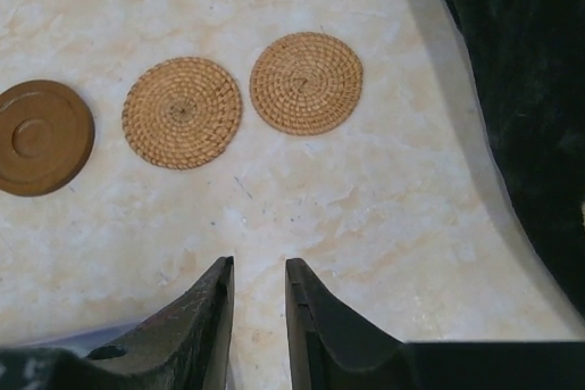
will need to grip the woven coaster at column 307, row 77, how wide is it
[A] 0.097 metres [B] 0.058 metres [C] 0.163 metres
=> A
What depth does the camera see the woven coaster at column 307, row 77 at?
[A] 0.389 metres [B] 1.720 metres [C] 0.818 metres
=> A
